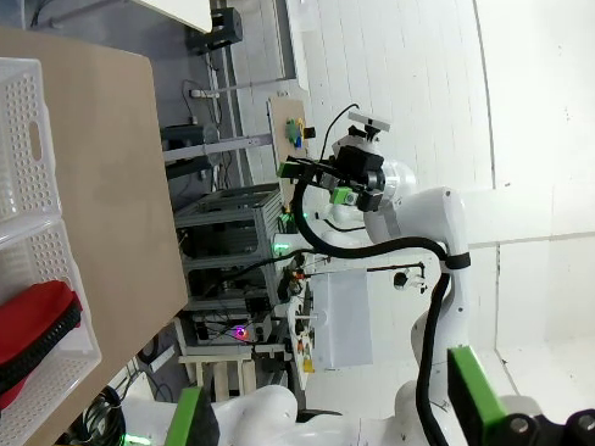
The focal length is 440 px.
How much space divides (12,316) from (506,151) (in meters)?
4.276

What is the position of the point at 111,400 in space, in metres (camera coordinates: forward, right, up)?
(0.827, -0.397, -0.368)

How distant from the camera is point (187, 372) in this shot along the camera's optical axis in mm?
2862

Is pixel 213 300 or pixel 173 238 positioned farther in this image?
pixel 213 300

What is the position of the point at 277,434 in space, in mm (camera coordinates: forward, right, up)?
(794, -42, -410)

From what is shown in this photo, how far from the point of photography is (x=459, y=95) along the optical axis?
3893 millimetres

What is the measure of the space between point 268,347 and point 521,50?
3.494 m

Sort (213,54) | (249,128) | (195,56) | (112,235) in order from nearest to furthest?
1. (112,235)
2. (195,56)
3. (213,54)
4. (249,128)

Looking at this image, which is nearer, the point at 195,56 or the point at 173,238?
the point at 173,238

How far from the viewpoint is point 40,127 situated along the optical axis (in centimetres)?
50.0

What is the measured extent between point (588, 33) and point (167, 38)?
12.689 feet

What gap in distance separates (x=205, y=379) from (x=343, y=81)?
292.0 centimetres

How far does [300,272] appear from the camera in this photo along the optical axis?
9.405 feet

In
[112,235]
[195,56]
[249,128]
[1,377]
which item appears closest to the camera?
[1,377]

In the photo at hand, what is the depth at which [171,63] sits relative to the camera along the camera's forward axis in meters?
3.113

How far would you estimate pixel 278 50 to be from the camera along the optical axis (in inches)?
166.09

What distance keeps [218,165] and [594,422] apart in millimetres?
3856

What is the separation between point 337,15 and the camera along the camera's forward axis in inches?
154.74

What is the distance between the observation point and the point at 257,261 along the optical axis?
8.680 feet

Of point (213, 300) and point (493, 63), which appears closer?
point (213, 300)

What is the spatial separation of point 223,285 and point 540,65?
3508 millimetres

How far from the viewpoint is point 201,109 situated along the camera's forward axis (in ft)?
12.035

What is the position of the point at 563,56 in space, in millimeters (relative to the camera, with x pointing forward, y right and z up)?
(3546, 2554, 1661)
